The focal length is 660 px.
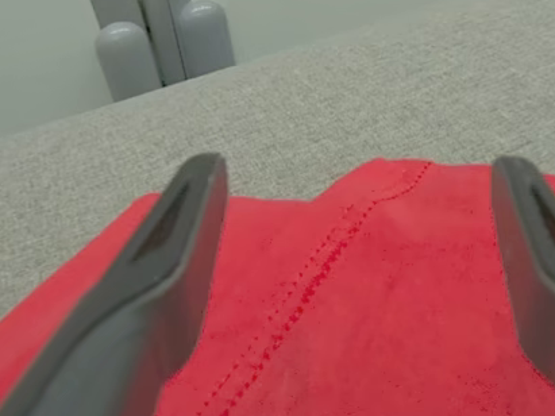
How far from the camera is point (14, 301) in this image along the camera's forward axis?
19.5 centimetres

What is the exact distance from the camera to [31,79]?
20.42 inches

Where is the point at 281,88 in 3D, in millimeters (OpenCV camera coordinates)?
(3, -49, 260)

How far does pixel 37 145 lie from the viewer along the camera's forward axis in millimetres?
251

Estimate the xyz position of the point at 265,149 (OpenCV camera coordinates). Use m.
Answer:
(-0.003, -0.022, 0.231)

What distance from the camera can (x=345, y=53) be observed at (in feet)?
0.897

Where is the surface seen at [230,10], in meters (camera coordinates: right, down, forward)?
(-0.037, -0.170, 0.549)

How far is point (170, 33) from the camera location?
0.538m

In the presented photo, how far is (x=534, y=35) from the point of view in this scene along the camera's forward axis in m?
0.267

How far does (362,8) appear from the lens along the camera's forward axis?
0.594 metres

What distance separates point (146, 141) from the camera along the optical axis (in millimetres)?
245

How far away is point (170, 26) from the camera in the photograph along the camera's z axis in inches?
21.03
